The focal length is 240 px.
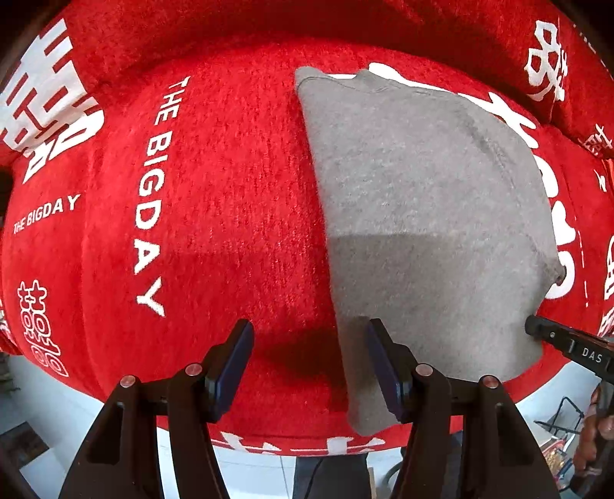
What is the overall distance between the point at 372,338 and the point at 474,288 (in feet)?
0.276

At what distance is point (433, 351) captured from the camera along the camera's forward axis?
12.3 cm

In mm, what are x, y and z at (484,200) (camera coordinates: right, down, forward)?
(127, -41, 133)

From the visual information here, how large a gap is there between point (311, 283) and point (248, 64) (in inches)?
10.85

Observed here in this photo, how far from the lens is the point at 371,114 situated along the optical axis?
150mm

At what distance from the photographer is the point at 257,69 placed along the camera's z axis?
21.3 centimetres

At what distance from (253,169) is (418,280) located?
0.505ft

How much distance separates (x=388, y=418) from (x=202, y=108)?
1.082ft

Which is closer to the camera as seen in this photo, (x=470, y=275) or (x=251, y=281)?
(x=470, y=275)

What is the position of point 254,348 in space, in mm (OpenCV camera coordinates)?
(-43, 71, 172)

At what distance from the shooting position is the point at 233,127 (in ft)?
0.643

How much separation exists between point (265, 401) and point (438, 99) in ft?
1.025

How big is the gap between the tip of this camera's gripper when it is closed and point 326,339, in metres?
0.051

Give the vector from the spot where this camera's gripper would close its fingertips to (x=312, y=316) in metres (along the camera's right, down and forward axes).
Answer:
(0.003, 0.009, 0.042)

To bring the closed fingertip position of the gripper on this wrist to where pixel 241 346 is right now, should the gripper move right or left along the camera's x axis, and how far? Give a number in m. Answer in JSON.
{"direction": "left", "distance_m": 0.029}

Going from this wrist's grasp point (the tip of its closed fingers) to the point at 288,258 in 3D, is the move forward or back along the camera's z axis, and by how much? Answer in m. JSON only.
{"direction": "forward", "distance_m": 0.047}

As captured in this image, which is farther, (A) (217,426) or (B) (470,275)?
(A) (217,426)

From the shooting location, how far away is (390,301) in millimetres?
126

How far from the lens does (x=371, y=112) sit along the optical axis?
150mm

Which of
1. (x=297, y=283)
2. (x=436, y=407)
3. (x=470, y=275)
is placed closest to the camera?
(x=436, y=407)

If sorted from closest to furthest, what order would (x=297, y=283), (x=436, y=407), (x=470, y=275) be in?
(x=436, y=407)
(x=470, y=275)
(x=297, y=283)

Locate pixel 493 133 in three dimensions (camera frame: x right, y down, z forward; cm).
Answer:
(17.3, -11.8, 14.8)

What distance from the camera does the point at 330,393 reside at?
170 mm

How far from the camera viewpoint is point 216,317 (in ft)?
0.568

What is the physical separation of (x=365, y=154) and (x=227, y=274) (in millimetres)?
132

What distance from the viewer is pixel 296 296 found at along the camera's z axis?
0.571ft

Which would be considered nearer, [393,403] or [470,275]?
[393,403]
